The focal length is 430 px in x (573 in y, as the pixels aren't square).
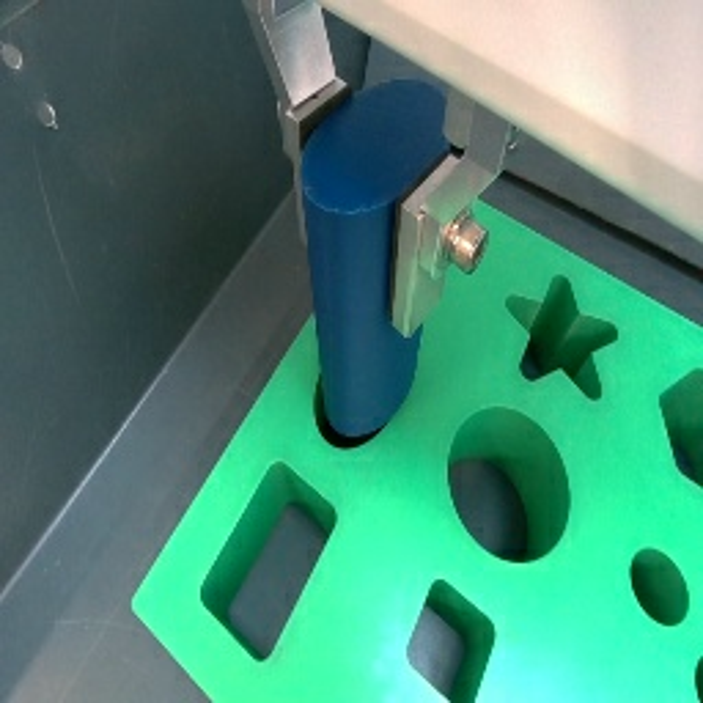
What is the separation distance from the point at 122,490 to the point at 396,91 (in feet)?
0.690

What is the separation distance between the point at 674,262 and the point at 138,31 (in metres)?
0.349

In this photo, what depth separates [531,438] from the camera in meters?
0.205

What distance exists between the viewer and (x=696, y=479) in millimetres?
239

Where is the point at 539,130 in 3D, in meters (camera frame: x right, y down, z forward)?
(0.033, -0.028, 0.072)

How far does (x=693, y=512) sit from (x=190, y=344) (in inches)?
10.58

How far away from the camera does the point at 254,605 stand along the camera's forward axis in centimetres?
21.3

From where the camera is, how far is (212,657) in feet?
0.527

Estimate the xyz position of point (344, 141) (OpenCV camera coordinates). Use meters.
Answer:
(0.000, -0.045, 0.121)

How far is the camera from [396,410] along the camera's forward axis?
19.0cm

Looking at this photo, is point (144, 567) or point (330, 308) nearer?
point (330, 308)

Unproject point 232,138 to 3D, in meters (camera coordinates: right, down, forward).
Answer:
(-0.069, -0.099, 0.264)

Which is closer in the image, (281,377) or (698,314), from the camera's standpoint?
(281,377)

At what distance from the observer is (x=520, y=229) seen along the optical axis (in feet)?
0.803

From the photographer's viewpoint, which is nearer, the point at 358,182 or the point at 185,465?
the point at 358,182

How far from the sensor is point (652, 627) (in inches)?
6.45

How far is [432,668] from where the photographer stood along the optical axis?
0.200 m

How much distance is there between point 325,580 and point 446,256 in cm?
11.1

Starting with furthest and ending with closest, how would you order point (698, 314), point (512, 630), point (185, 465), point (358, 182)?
point (698, 314)
point (185, 465)
point (512, 630)
point (358, 182)

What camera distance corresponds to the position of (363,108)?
0.127 m

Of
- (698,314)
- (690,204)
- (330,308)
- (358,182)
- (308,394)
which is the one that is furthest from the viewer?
(698,314)

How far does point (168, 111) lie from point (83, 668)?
21.1 centimetres

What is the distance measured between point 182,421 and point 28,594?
96 millimetres
